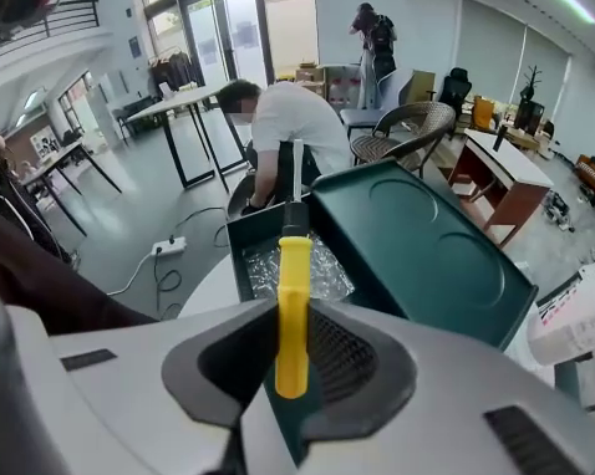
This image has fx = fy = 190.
The depth at the point at (431, 174) is 139.5 centimetres.
Looking at the point at (183, 228) and the screwdriver handle at (293, 313), the one further back is the point at (183, 228).
The picture puts the point at (390, 219) at a depth of 19.2 centimetres.
Of the two, the point at (177, 246) and the point at (446, 262), the one nearest the camera is the point at (446, 262).
Taking depth into account, the screwdriver handle at (293, 313) and the point at (446, 262) are 15.5 centimetres apart.
